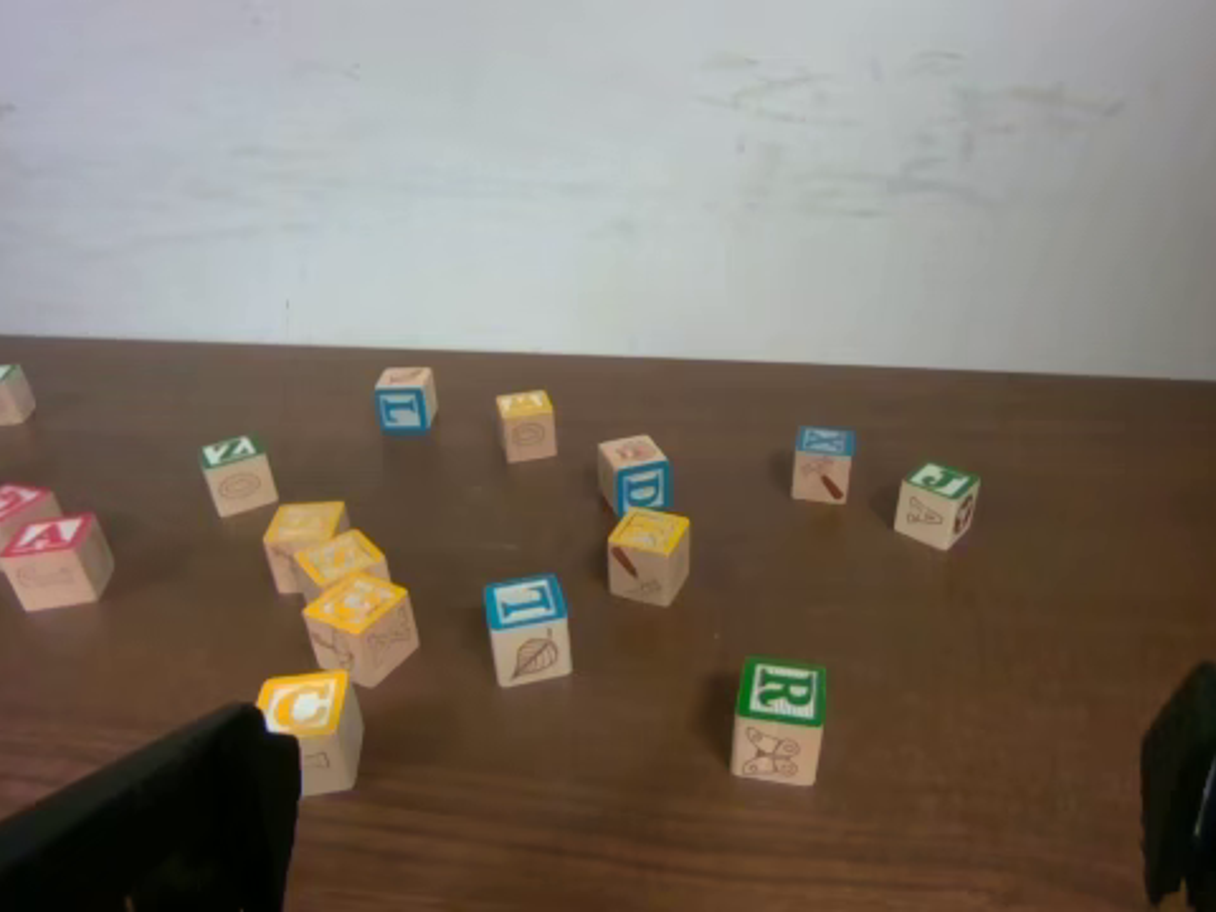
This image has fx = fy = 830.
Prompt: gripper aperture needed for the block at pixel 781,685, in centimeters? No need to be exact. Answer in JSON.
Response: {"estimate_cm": 3}

